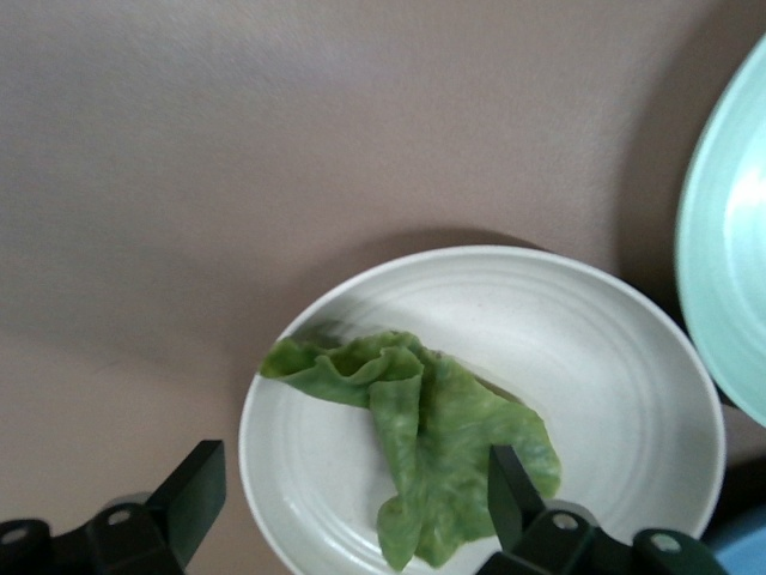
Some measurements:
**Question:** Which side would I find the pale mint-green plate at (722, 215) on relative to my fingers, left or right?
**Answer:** Right

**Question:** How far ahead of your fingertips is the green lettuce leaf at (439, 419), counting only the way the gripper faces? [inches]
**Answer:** 1.2 inches

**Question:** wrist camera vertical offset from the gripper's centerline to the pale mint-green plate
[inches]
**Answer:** 3.5 inches up

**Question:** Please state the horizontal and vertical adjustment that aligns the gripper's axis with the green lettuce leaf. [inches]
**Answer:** 1.3 inches right and 0.3 inches up

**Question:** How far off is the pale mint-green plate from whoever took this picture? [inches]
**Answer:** 6.3 inches

